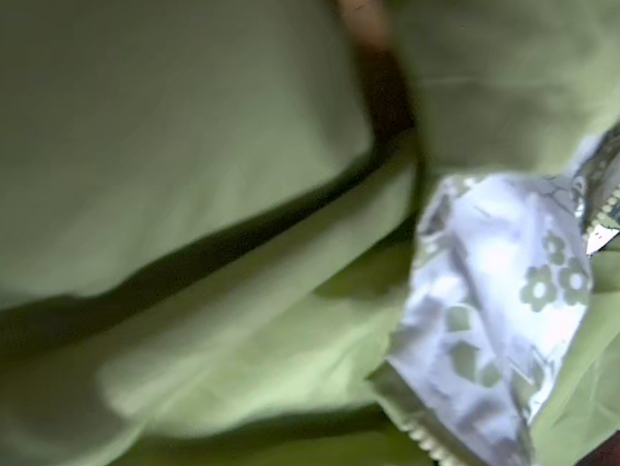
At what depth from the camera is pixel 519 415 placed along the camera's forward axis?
158 mm

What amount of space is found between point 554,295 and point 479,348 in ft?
0.15

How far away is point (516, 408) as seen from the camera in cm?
16.0

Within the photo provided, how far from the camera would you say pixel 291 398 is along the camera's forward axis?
152 millimetres

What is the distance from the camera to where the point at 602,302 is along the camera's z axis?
283mm

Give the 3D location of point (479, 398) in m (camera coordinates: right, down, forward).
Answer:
(0.051, 0.047, 0.149)

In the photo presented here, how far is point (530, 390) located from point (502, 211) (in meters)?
0.06

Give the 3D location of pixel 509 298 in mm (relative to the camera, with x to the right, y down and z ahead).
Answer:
(68, 21, 171)

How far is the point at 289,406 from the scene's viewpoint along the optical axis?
0.15 metres

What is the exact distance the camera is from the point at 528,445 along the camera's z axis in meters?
0.15

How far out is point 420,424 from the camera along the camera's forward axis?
0.13 meters

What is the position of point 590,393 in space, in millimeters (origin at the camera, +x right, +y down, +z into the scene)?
(209, 114, 375)

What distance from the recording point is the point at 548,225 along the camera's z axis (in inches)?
7.35

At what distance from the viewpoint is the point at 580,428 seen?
39.4cm

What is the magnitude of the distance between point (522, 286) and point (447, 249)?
40 mm
